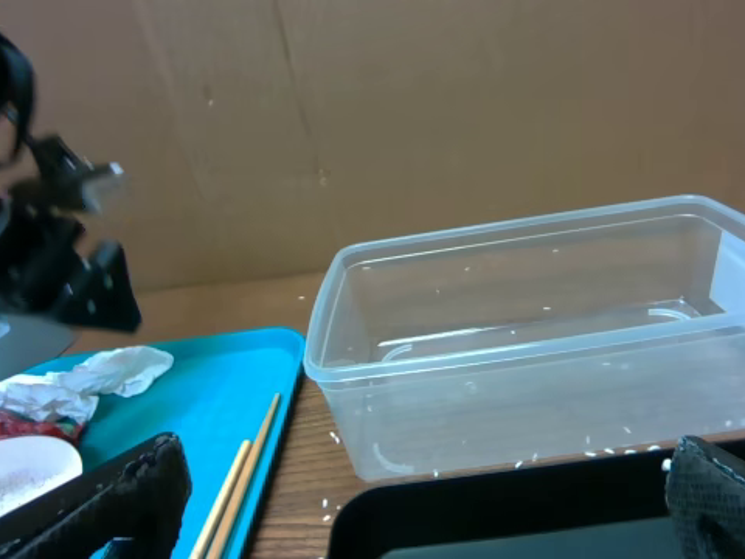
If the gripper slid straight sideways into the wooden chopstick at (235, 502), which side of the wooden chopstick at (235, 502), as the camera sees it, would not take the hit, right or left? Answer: left
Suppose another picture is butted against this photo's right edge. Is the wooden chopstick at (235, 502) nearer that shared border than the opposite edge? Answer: no
